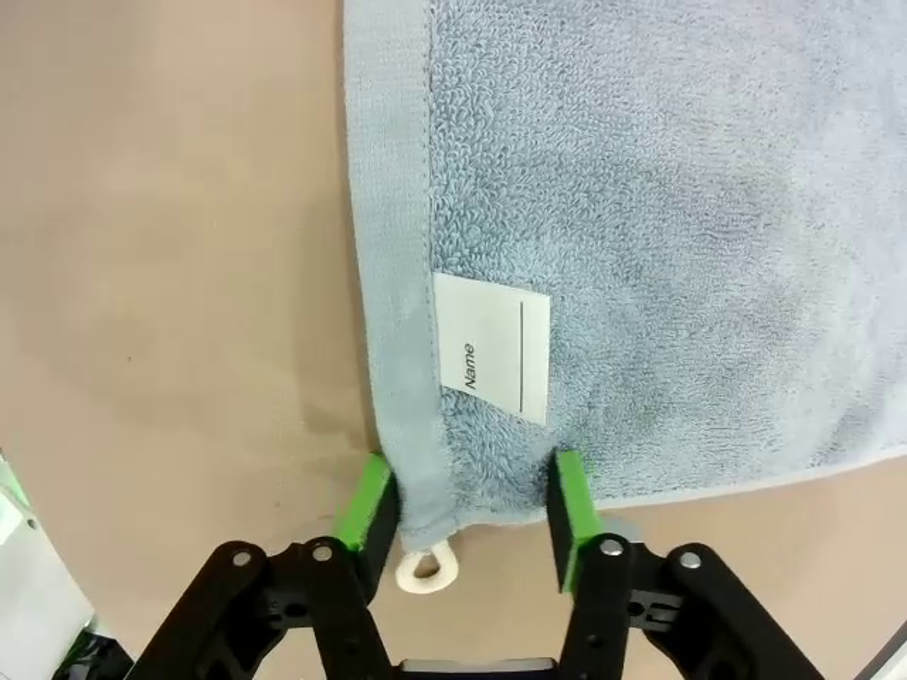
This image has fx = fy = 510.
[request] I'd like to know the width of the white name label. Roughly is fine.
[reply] about 3 centimetres
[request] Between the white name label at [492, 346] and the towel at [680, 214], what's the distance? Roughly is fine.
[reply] about 6 centimetres
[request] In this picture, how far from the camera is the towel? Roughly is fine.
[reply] about 12 centimetres
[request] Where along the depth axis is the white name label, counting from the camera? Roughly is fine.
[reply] about 13 centimetres
